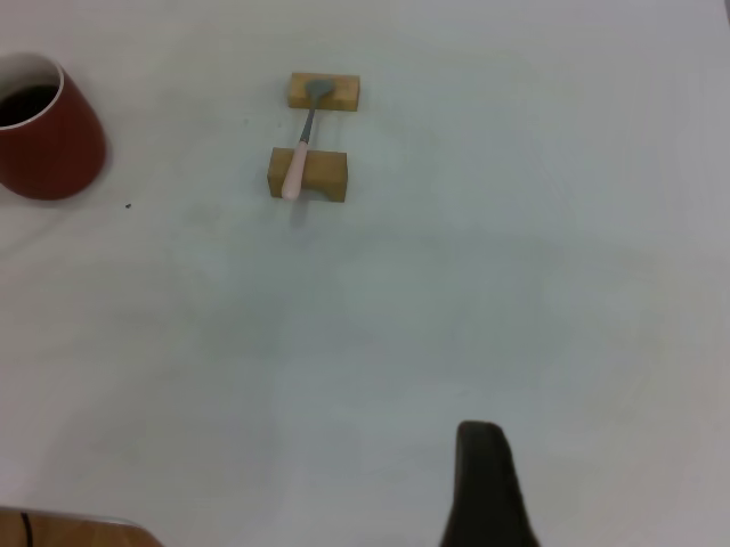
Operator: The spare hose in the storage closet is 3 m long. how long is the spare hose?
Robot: The spare hose is 3 m long.
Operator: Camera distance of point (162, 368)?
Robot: 495 millimetres
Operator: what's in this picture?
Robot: A small utensil with a pink handle rests across two wooden blocks on a pale surface, with a dark red cup at the left and a black gripper part at the bottom edge.
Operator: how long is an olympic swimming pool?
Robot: 50 meters
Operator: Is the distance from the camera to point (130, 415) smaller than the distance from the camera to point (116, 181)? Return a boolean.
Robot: true
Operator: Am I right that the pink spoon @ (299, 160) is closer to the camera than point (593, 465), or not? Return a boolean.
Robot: false
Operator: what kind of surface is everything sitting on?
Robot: A smooth, whitish tabletop
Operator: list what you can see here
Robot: A red cup with dark contents, a pink-handled utensil, two wooden blocks, and a black gripper part.
